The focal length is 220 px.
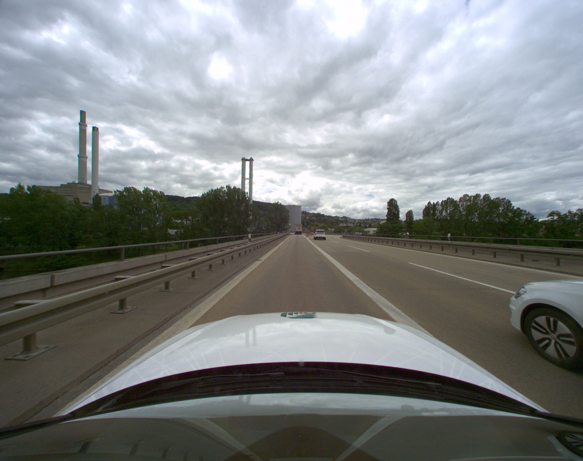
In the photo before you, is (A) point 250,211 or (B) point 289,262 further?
(A) point 250,211

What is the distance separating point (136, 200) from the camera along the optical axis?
70328 millimetres

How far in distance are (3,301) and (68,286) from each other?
855 millimetres

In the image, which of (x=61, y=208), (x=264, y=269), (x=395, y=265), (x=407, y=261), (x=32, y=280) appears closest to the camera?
(x=32, y=280)

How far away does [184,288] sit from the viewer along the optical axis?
17.7 ft

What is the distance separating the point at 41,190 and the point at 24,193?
262 inches

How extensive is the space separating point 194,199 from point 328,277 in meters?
77.8

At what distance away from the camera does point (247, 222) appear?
3033 inches

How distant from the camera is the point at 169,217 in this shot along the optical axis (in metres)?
77.2

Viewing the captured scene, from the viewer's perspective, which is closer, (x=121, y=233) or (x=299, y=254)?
(x=299, y=254)

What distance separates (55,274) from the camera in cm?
360

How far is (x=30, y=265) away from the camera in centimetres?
6713

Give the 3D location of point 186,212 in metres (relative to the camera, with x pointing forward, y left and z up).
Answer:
(74.34, 37.06, 5.64)

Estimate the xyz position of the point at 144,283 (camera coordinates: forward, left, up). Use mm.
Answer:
(3945, 2739, -972)

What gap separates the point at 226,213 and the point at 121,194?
104 feet

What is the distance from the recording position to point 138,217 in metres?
73.4

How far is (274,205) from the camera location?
262 feet

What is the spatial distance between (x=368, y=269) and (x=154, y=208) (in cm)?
8671

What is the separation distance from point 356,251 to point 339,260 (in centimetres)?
559

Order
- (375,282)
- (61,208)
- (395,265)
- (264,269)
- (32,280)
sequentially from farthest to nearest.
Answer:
1. (61,208)
2. (395,265)
3. (264,269)
4. (375,282)
5. (32,280)

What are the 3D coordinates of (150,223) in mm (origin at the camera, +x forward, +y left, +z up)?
(71942, 47831, 1841)

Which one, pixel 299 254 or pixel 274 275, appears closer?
pixel 274 275

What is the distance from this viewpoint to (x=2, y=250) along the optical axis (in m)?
66.1
